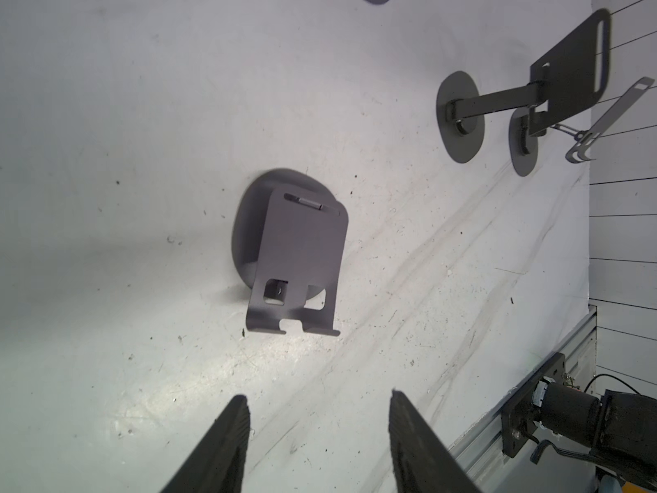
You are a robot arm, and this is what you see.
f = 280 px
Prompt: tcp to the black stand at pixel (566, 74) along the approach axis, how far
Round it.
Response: 18 centimetres more.

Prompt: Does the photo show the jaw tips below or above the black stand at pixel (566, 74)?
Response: The jaw tips appear below the black stand at pixel (566, 74) in the photo.

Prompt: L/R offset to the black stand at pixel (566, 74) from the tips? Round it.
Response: Estimate: 19 centimetres right.

